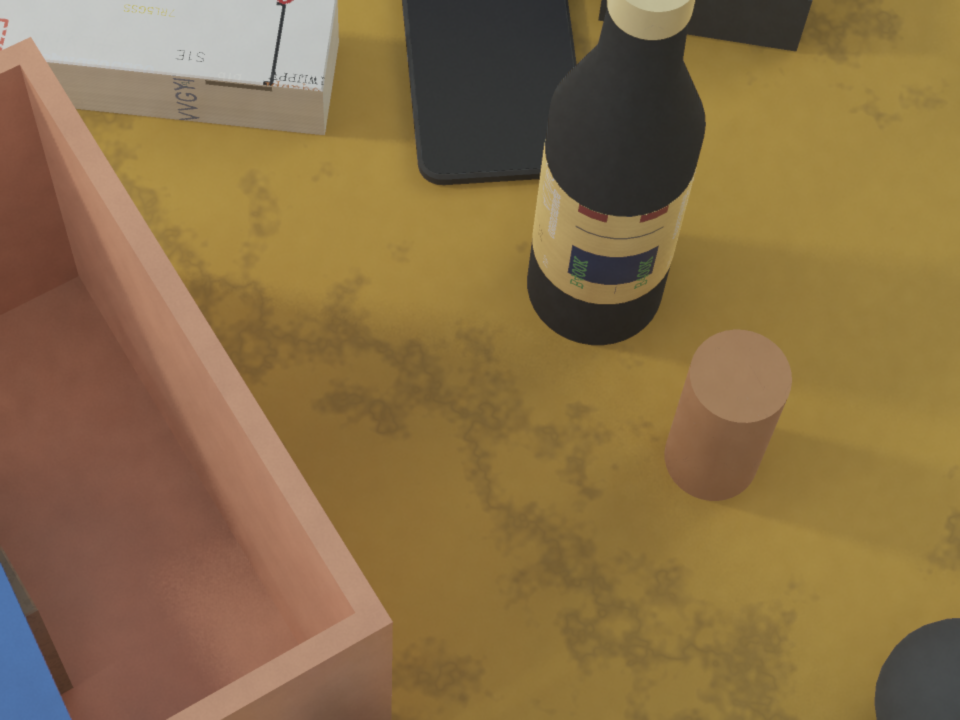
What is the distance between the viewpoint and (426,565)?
34.73 inches

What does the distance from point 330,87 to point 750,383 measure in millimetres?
257

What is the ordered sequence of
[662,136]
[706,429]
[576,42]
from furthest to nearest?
[576,42] → [706,429] → [662,136]

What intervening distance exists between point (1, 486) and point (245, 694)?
245 millimetres

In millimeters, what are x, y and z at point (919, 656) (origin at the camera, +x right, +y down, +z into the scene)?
(167, 113, 815)

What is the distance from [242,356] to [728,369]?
0.22 meters

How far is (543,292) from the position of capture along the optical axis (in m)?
0.91

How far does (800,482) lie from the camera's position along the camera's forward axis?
0.91 meters

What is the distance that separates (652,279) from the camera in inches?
34.87

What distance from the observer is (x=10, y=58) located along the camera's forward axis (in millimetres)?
778

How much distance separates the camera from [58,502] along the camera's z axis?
88.4 centimetres

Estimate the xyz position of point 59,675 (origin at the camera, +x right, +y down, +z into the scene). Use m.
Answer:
(-0.163, 0.122, 0.830)

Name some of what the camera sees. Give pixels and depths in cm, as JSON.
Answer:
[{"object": "bottle", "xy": [616, 176], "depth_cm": 80.0}]

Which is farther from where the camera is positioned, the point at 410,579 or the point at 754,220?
the point at 754,220

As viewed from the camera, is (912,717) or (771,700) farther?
(771,700)

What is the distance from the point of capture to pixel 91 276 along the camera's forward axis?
89.0 centimetres

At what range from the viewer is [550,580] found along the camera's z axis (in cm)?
88.1

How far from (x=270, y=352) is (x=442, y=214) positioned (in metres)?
0.10
